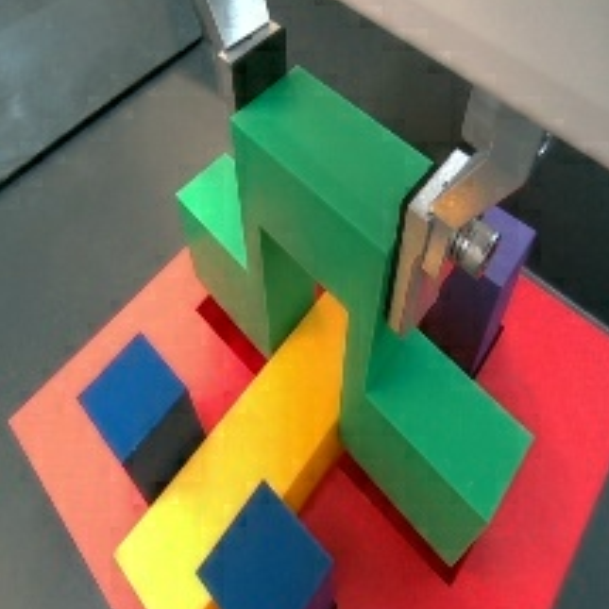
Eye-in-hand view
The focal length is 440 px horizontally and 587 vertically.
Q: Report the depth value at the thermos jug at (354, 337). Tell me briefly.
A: I don't see a thermos jug.
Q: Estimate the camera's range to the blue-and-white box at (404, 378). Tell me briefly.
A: I don't see a blue-and-white box.
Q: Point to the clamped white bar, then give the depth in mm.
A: I can't spot any clamped white bar.
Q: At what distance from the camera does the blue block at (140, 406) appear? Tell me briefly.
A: I'd say 159 mm.
